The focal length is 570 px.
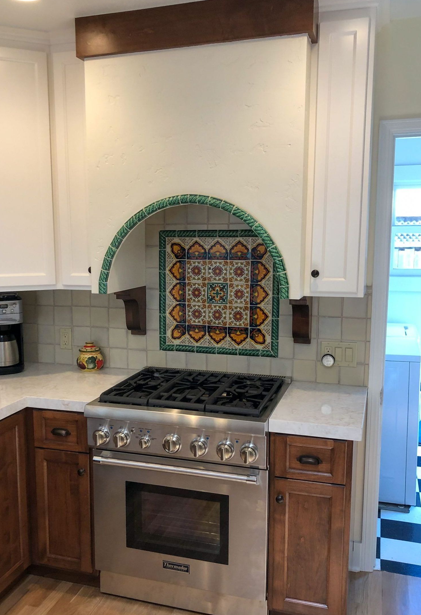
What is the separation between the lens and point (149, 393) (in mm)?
2406

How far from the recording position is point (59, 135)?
258cm

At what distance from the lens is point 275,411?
87.5 inches

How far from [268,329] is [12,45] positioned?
169 cm

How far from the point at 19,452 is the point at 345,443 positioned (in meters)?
1.38

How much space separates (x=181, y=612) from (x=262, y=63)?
223cm

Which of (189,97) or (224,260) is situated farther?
(224,260)

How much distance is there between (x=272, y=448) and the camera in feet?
7.12

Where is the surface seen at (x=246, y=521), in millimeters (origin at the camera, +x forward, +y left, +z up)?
(2198, -142, -837)

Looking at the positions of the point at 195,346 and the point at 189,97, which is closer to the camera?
the point at 189,97

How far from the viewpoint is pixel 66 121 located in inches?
101

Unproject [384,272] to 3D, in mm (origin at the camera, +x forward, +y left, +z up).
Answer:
(2571, -777, 156)

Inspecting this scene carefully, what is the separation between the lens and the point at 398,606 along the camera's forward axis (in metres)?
2.43

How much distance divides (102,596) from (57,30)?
8.14 ft

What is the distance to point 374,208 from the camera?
2559mm

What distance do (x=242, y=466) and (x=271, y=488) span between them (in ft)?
0.50

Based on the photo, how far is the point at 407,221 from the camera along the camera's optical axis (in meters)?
4.81

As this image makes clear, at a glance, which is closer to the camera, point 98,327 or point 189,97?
point 189,97

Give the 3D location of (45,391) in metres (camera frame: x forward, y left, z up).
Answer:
(2.51, 0.74, -0.38)

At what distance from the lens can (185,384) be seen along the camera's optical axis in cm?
258

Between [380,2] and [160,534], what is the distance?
7.38ft
